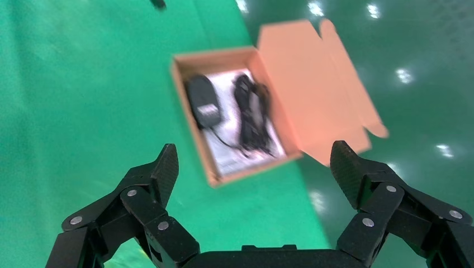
Is it a mistake to think the mouse is smaller in real life than the box located at (323, 111)? -> No
To look directly at the box located at (323, 111), should a person sharing the camera's viewpoint turn left or right? -> Right
